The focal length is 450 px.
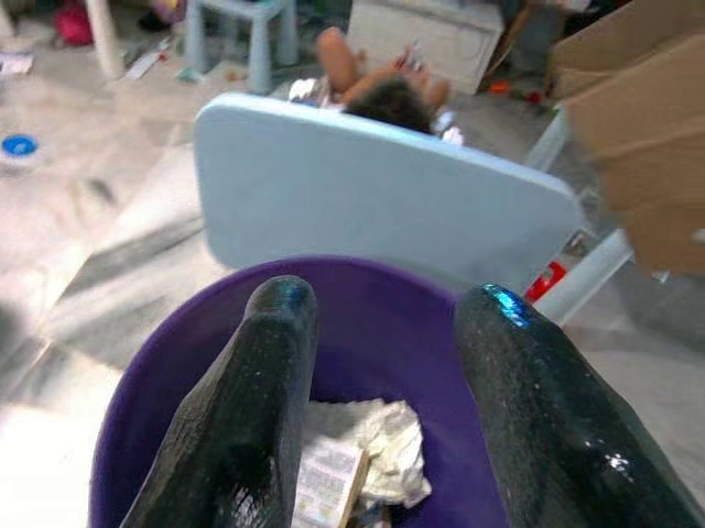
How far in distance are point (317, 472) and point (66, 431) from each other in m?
0.59

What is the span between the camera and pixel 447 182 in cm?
39.6

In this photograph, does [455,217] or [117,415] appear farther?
[455,217]

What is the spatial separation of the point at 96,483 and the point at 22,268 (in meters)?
0.92

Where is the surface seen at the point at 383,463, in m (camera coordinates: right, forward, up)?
(0.025, 0.417, -0.187)

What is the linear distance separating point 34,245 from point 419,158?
38.13 inches

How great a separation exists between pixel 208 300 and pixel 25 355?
74.9 centimetres

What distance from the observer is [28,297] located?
0.90 meters

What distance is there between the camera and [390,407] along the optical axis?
0.43 metres

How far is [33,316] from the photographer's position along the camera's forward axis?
88.0cm

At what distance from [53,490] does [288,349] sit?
86.4 cm

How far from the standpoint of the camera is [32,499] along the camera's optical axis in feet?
2.28

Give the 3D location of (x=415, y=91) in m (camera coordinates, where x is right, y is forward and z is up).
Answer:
(0.107, 0.813, 0.313)

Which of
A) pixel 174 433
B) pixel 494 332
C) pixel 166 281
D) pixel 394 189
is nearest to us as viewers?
pixel 174 433

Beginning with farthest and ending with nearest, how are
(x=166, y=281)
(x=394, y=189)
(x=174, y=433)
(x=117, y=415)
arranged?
(x=166, y=281) > (x=394, y=189) > (x=117, y=415) > (x=174, y=433)

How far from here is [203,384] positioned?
6.9 cm

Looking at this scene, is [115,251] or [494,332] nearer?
[494,332]

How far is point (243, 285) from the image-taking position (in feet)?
1.05

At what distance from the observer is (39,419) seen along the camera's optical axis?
768 mm

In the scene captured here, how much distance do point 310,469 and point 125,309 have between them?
0.68 metres

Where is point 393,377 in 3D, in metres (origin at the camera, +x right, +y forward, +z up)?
(0.035, 0.423, -0.108)

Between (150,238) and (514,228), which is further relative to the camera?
(150,238)

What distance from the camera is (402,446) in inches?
16.37
